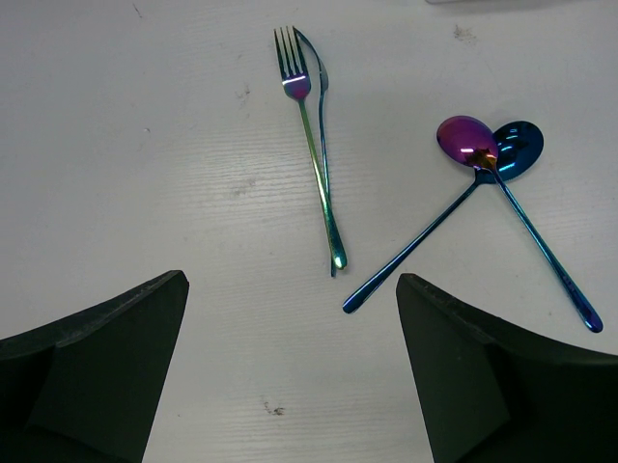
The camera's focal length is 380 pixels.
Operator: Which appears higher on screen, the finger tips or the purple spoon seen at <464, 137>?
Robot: The purple spoon seen at <464, 137> is higher in the picture.
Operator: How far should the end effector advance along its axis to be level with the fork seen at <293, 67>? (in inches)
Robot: Along where the gripper points, the separation between its tips and the fork seen at <293, 67> is 9.4 in.
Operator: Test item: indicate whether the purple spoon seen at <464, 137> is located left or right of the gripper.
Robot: From the hand's current position, the purple spoon seen at <464, 137> is to the right.
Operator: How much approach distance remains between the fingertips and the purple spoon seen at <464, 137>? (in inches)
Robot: To be level with the purple spoon seen at <464, 137>, the gripper must still advance 6.7 in.
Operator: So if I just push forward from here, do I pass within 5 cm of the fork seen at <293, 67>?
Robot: Yes.
